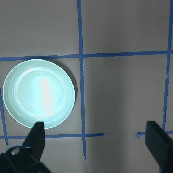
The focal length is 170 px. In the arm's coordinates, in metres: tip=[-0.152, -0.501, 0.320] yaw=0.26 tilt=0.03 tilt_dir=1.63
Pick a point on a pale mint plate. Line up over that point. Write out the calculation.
Pale mint plate: pixel (38, 94)
Where the gripper would land: (88, 79)
Error right in the image ~ -0.141 m
Error up in the image ~ -0.038 m
Image right, in the arm's axes = (cos(yaw), sin(yaw)) = (cos(0.26), sin(0.26)) = (0.966, 0.257)
Image up, in the arm's axes = (-sin(yaw), cos(yaw)) = (-0.257, 0.966)
Move = error right * image right + error up * image up = -0.141 * (0.966, 0.257) + (-0.038) * (-0.257, 0.966) = (-0.126, -0.073) m
Goal = tip + move = (-0.152, -0.501) + (-0.126, -0.073) = (-0.278, -0.574) m
Length of the move = sqrt((-0.126)**2 + (-0.073)**2) = 0.146 m
Lined up before the move (within 0.02 m)? 0.146 >= 0.02, so no
